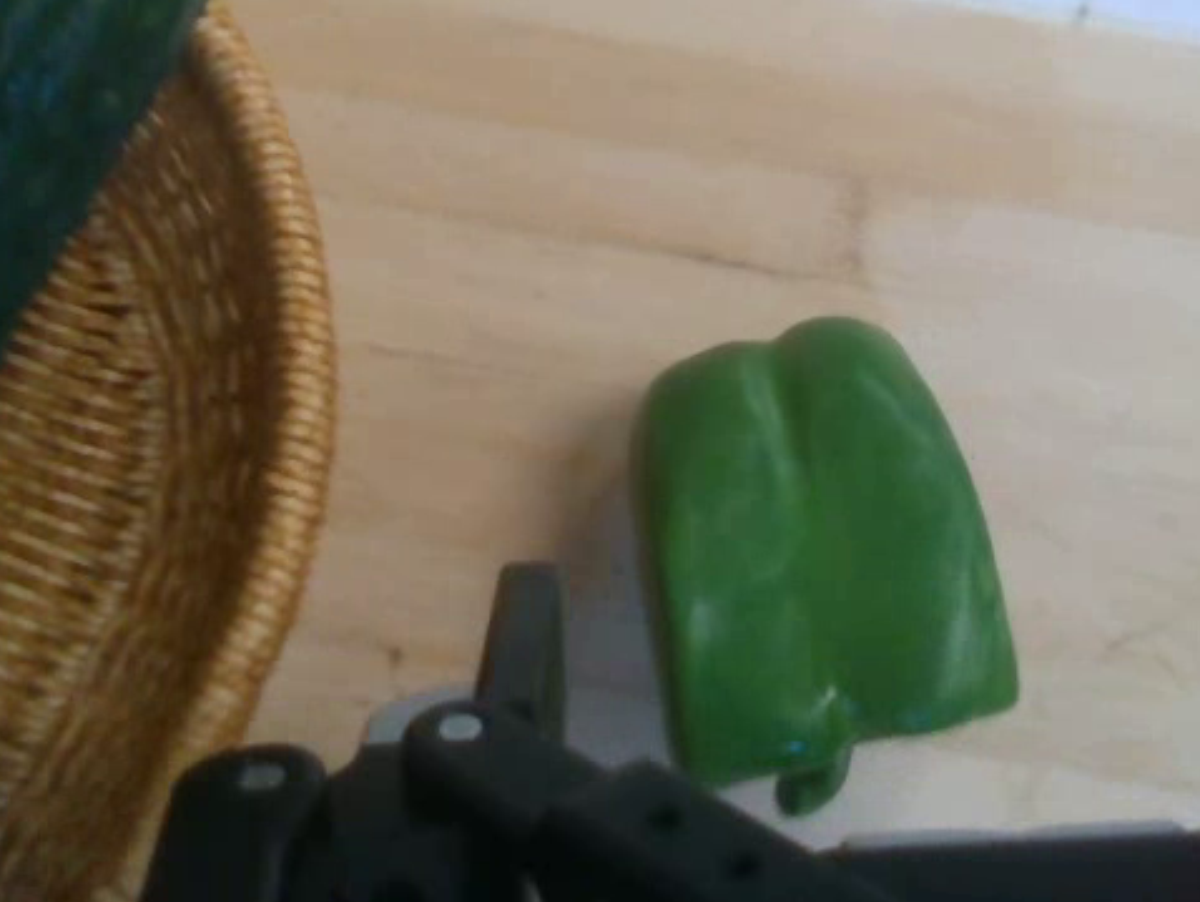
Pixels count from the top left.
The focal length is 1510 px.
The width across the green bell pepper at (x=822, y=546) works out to 6 cm.
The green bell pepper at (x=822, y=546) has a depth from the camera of 26 cm.
